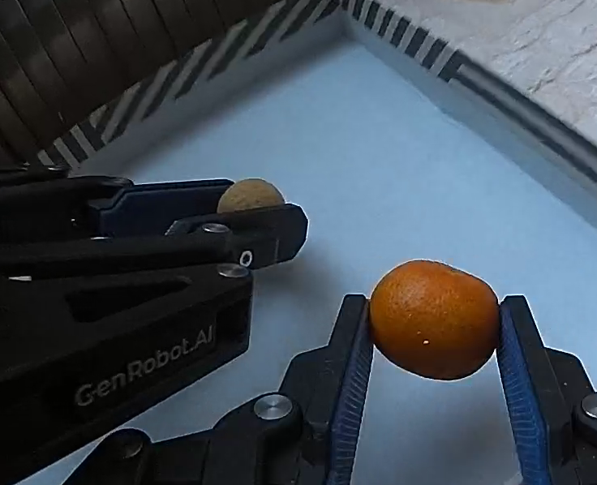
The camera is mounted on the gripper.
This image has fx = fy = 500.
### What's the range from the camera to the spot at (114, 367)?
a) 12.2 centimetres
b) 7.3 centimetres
b)

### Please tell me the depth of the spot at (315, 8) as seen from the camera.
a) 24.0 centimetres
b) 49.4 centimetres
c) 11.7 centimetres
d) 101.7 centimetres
a)

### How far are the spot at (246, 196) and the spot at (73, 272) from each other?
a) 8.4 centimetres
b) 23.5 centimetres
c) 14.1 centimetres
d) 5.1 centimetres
a)

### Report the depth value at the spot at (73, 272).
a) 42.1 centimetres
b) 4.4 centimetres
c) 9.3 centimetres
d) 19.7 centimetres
c)

